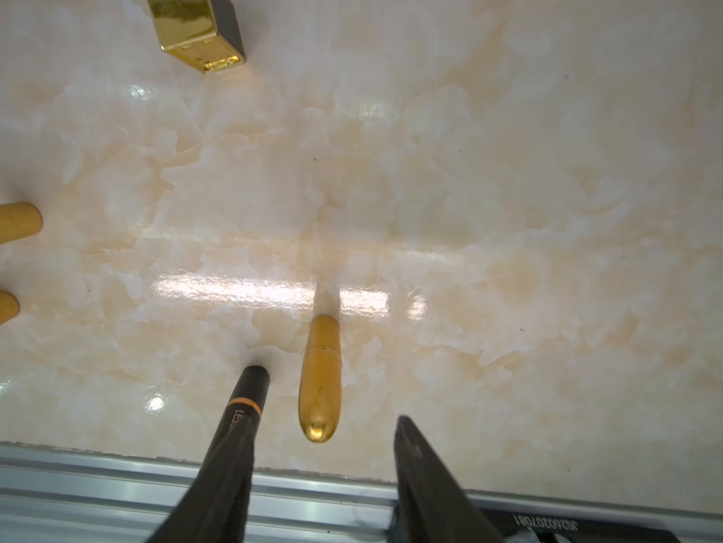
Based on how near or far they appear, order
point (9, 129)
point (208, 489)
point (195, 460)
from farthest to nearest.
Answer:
point (195, 460)
point (9, 129)
point (208, 489)

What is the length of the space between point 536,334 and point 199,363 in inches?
8.16

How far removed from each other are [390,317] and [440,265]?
4.0 centimetres

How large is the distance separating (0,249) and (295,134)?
0.611 ft

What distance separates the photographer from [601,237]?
0.600ft

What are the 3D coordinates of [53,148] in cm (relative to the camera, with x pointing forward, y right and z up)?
(14.4, -16.3, 6.1)

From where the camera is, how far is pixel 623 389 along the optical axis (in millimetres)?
215

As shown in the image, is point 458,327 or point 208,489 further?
point 458,327

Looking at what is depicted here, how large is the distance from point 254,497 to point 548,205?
26.5 cm

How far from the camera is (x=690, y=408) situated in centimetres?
22.3

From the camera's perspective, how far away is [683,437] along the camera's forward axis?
0.755ft

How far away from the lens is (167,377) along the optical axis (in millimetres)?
191

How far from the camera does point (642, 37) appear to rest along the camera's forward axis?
0.504 feet

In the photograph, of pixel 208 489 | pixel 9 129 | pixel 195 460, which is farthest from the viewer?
pixel 195 460

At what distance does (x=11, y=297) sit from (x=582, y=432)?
1.213ft

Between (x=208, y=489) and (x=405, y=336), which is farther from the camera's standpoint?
(x=405, y=336)

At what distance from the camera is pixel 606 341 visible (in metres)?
0.203

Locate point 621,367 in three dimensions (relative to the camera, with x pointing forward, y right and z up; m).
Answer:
(0.210, 0.155, -0.054)

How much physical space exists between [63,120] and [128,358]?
5.21 inches

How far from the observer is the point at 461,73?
0.151 metres

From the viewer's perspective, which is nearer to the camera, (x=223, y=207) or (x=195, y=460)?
(x=223, y=207)

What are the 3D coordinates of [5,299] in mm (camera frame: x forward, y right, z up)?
(162, -214, -16)

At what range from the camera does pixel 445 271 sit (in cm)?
18.2
